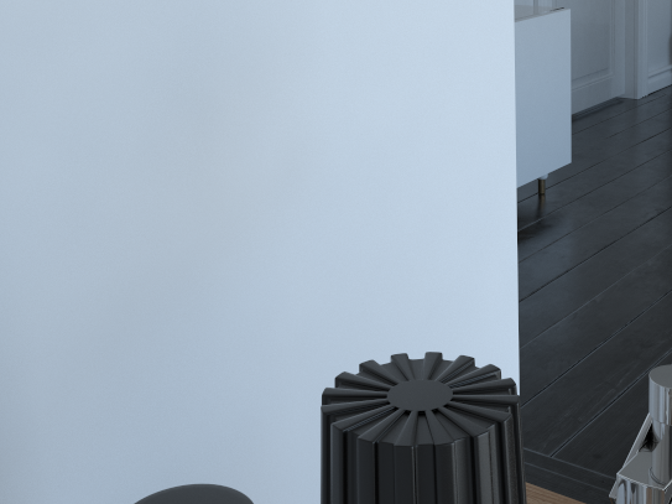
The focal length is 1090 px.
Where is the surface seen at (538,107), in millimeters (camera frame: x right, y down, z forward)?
(751, -530, 3973)

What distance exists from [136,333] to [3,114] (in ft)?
0.37

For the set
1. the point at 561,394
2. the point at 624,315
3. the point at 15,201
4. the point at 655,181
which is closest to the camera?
the point at 15,201

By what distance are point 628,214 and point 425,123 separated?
11.6 feet

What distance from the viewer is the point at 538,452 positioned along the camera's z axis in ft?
8.14

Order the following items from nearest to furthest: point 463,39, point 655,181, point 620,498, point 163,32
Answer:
point 620,498
point 163,32
point 463,39
point 655,181

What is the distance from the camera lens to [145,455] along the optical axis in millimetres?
490

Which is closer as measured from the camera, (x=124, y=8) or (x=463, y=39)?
(x=124, y=8)

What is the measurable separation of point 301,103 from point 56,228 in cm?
14

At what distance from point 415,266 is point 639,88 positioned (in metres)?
5.48

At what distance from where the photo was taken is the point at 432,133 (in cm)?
60

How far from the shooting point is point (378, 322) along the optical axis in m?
0.60

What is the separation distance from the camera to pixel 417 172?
601 millimetres

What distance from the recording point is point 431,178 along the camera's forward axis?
611mm

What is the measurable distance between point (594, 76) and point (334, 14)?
5.27m

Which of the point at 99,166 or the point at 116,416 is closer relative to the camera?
the point at 99,166

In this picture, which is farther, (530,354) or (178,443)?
(530,354)

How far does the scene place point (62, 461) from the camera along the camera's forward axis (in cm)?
46

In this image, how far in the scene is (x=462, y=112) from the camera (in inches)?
24.5

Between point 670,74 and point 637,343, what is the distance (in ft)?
11.6

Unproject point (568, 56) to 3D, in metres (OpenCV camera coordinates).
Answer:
(0.89, -0.74, 4.08)

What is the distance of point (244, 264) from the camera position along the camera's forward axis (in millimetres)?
512

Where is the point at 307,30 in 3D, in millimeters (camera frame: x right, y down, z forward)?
(-14, -105, 512)
